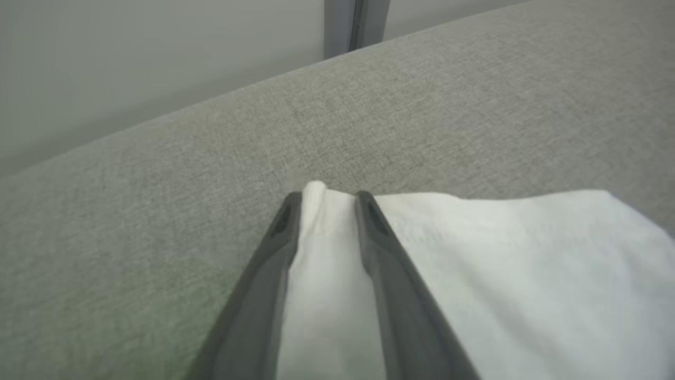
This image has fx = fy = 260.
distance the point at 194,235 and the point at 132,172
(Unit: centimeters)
around 4.3 cm

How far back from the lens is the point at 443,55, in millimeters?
around 136 mm

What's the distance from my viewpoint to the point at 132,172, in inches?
around 4.1 in

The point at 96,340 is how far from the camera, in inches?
around 2.9 in

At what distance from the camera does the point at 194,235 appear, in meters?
around 0.090 m

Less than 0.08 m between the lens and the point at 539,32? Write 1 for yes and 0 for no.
0

